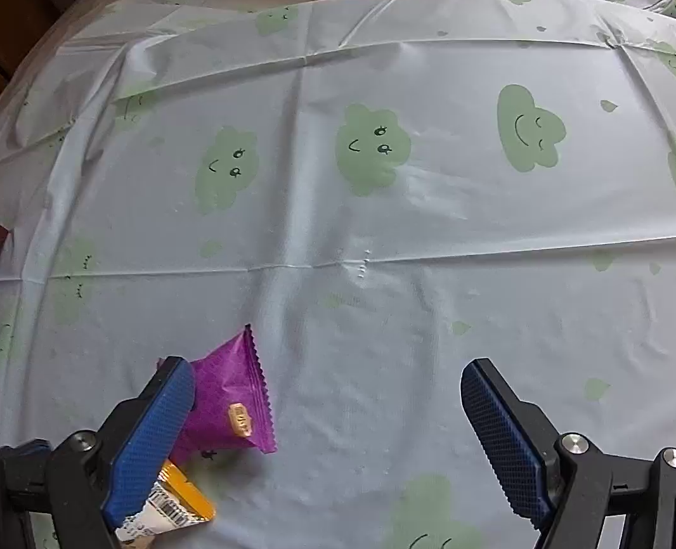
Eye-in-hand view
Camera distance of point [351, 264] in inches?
7.6 inches

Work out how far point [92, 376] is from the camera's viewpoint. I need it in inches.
7.7 inches

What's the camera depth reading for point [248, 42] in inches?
11.1 inches

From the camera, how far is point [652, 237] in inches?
6.3 inches

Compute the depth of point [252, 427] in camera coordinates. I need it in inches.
6.0 inches

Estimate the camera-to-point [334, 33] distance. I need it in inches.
10.3 inches

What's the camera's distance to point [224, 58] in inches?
11.0 inches

